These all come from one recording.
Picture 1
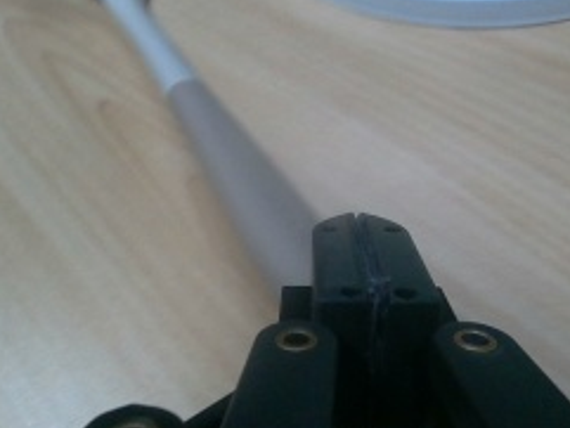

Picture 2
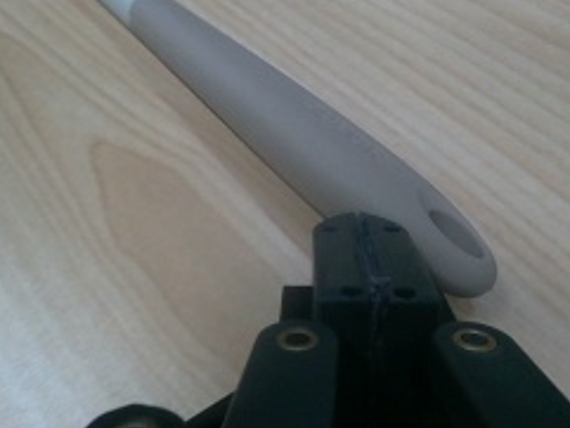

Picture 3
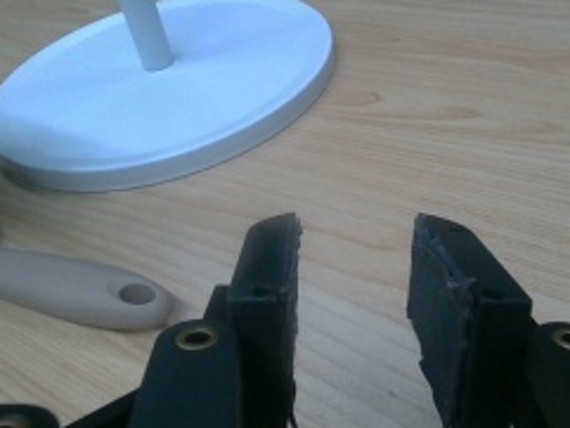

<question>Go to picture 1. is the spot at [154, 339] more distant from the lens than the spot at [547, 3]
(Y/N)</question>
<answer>N</answer>
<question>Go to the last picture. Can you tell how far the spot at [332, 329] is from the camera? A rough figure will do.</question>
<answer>The camera sees the spot at [332, 329] at a depth of 17cm.</answer>
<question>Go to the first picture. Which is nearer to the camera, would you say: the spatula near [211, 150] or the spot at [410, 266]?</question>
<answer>In the comparison between the spatula near [211, 150] and the spot at [410, 266], the closer to the camera is the spot at [410, 266].</answer>
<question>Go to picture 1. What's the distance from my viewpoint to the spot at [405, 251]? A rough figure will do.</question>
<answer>Seen from the camera, the spot at [405, 251] lies at a depth of 9cm.</answer>
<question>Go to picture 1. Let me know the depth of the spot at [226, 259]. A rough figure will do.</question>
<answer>The depth of the spot at [226, 259] is 15cm.</answer>
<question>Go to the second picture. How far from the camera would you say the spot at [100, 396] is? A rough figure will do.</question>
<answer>From the lens, the spot at [100, 396] is about 10cm away.</answer>
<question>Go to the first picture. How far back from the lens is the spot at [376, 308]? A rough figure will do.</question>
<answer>The distance from the camera to the spot at [376, 308] is 8cm.</answer>
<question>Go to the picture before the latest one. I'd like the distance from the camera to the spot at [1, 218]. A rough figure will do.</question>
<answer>The picture puts the spot at [1, 218] at a depth of 13cm.</answer>
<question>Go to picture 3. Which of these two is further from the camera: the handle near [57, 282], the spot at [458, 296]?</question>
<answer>Checking the handle near [57, 282] against the spot at [458, 296], the farther from the camera turns out to be the handle near [57, 282].</answer>
